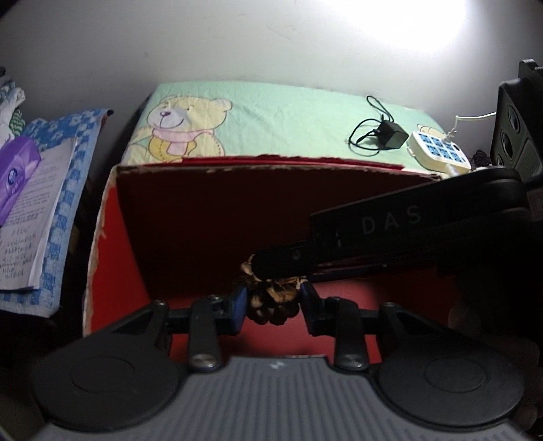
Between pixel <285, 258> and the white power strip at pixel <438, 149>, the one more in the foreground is pixel <285, 258>.
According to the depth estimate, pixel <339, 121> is 46.7 cm from the camera.
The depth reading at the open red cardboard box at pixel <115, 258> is 13.6 cm.
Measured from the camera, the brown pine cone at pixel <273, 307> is 13.0 cm away.
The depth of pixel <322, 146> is 40.7 cm.
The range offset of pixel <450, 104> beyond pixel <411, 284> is 34.9 cm.
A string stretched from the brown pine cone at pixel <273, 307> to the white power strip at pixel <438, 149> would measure 51.1 cm.
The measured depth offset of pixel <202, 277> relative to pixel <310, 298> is 11.9 cm.
